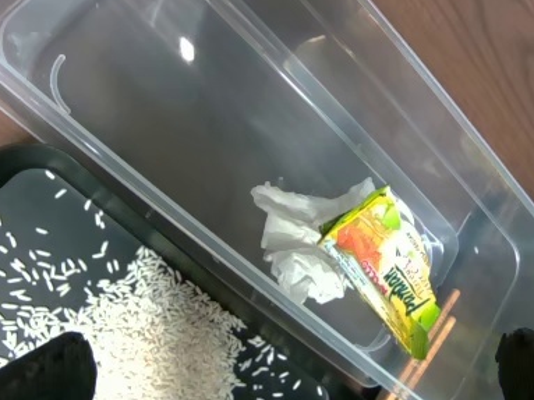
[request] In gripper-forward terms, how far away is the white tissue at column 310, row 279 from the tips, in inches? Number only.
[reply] 5.7
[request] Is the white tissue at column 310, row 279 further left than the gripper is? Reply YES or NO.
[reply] NO
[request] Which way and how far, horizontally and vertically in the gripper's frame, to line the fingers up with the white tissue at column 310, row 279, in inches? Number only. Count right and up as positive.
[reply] 0.4, -3.5
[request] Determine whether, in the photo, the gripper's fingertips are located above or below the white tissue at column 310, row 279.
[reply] below
